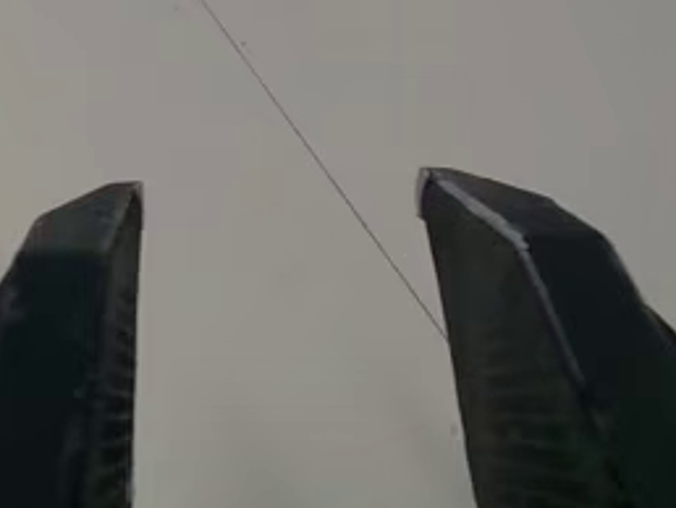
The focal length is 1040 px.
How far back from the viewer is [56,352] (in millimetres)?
68

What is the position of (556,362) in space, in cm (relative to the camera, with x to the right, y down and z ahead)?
(1.4, 0.7, 7.1)

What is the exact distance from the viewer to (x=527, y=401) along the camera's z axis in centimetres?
7.7

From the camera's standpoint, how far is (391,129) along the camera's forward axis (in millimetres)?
265

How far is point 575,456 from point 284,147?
0.627ft

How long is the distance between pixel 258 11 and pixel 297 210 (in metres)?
0.065

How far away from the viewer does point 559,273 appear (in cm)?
7.7

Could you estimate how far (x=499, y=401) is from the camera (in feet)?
0.273

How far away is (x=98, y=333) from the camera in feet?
0.228

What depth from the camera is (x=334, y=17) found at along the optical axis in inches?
11.07

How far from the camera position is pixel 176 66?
0.260 metres

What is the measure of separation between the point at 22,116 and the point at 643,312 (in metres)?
0.196

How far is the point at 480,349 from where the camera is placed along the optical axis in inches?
3.45

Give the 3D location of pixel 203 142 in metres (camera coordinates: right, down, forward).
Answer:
(-0.033, -0.027, 0.250)

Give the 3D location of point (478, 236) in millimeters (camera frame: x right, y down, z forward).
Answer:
(11, -2, 87)

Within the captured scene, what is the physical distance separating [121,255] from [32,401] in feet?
0.061
